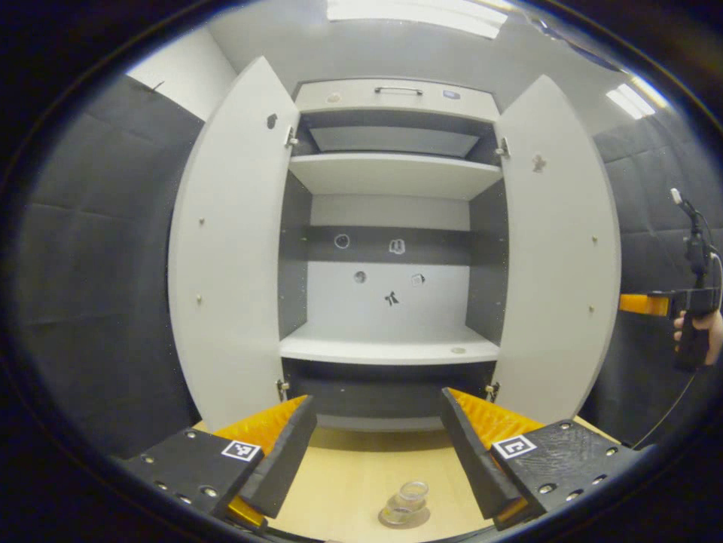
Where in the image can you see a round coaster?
(421, 518)

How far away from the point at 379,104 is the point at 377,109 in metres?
0.017

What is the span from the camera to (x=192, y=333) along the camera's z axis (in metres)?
0.215

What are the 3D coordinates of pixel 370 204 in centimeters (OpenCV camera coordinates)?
(2.6, -24.0, 73.6)

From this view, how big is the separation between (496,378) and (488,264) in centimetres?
32.3

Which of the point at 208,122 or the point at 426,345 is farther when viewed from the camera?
the point at 426,345

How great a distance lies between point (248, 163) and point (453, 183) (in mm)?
488

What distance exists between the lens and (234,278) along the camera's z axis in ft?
1.028

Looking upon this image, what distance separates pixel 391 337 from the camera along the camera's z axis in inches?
23.23

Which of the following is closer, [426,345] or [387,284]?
[426,345]

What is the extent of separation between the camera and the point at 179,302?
0.653ft

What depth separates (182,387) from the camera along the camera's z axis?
0.689 meters

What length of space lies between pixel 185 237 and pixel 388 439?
752 mm

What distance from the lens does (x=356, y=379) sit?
700mm

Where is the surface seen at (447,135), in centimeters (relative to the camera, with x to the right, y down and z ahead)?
(23.5, -43.2, 54.0)

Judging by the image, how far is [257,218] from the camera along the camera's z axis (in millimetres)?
367

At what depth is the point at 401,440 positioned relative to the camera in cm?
54.3

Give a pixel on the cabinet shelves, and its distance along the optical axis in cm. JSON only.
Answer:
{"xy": [388, 348], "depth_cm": 51.2}

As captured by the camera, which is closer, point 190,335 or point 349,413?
point 190,335
